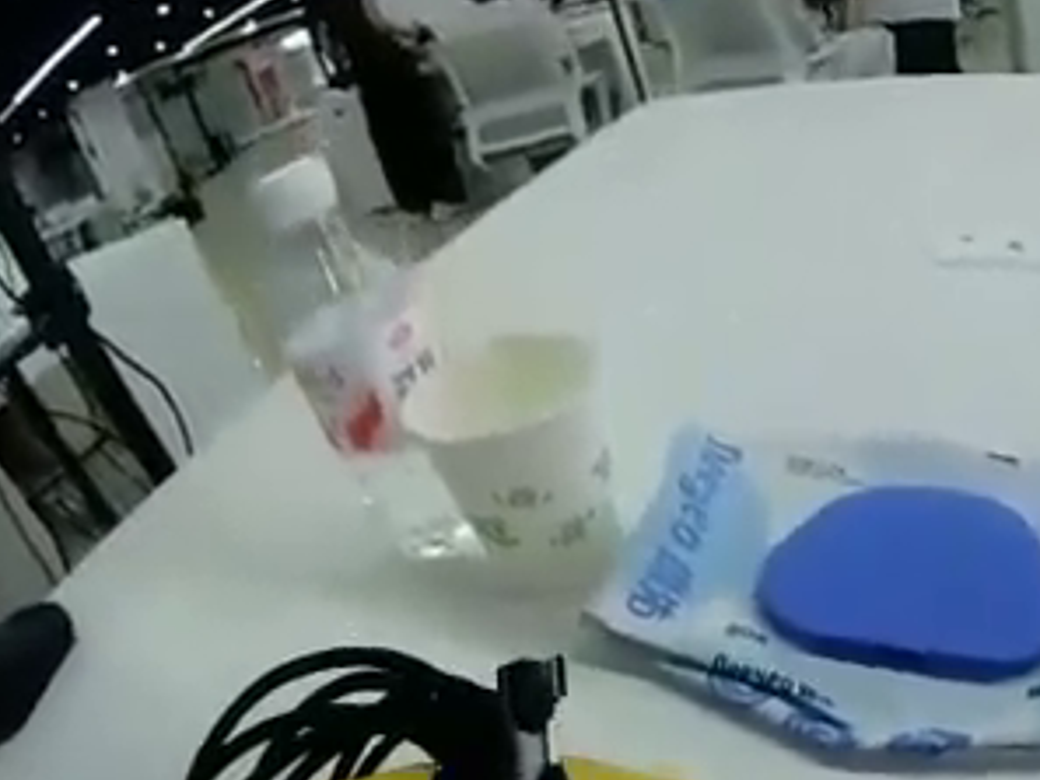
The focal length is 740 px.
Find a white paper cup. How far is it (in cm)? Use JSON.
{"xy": [502, 421], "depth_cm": 25.5}
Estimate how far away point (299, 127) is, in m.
4.753
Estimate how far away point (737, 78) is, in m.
2.176
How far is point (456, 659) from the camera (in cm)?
27.7
